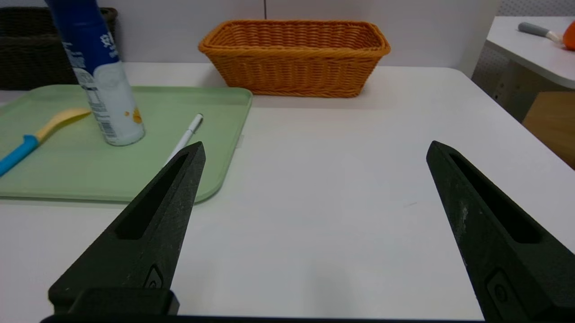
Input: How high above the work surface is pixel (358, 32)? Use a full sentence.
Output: Pixel (358, 32) is 7.1 cm above the work surface.
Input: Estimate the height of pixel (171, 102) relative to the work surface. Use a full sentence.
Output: Measured up from the work surface, pixel (171, 102) is at 0.0 cm.
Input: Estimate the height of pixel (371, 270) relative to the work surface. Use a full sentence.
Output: Relative to the work surface, the height of pixel (371, 270) is 0.0 cm.
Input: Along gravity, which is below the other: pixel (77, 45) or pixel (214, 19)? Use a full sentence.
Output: The one that's lower is pixel (214, 19).
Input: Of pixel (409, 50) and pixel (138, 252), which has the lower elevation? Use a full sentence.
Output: The one that's lower is pixel (409, 50).
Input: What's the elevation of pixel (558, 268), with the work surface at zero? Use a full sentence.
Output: Measured up from the work surface, pixel (558, 268) is at 15.7 cm.
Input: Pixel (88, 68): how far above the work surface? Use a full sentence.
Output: Measured up from the work surface, pixel (88, 68) is at 10.6 cm.
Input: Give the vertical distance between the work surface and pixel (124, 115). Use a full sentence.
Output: Relative to the work surface, the height of pixel (124, 115) is 4.3 cm.
